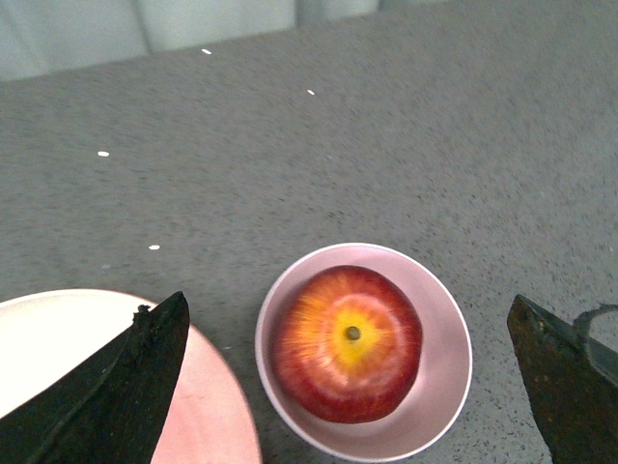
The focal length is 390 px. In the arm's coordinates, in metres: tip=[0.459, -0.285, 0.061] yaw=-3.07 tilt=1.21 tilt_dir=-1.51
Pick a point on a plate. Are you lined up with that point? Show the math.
Plate: at (58, 367)
Going straight down, the gripper lands at: (320, 417)
Error right in the image ~ -0.152 m
Error up in the image ~ 0.033 m
Image right, in the arm's axes = (cos(yaw), sin(yaw)) = (cos(-3.07), sin(-3.07)) = (-0.997, -0.072)
Image up, in the arm's axes = (-sin(yaw), cos(yaw)) = (0.072, -0.997)
Move = error right * image right + error up * image up = -0.152 * (-0.997, -0.072) + 0.033 * (0.072, -0.997) = (0.154, -0.022) m
Target = tip + move = (0.459, -0.285) + (0.154, -0.022) = (0.613, -0.307) m
Length of the move = sqrt(0.154**2 + (-0.022)**2) = 0.156 m
Lined up (within 0.02 m)? 0.156 >= 0.02, so no
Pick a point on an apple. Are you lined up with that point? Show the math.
Apple: at (348, 342)
Going straight down, the gripper lands at: (320, 417)
Error right in the image ~ 0.012 m
Error up in the image ~ 0.030 m
Image right, in the arm's axes = (cos(yaw), sin(yaw)) = (cos(-3.07), sin(-3.07)) = (-0.997, -0.072)
Image up, in the arm's axes = (-sin(yaw), cos(yaw)) = (0.072, -0.997)
Move = error right * image right + error up * image up = 0.012 * (-0.997, -0.072) + 0.030 * (0.072, -0.997) = (-0.010, -0.031) m
Target = tip + move = (0.459, -0.285) + (-0.010, -0.031) = (0.449, -0.316) m
Length of the move = sqrt((-0.010)**2 + (-0.031)**2) = 0.033 m
Lined up (within 0.02 m)? 0.033 >= 0.02, so no
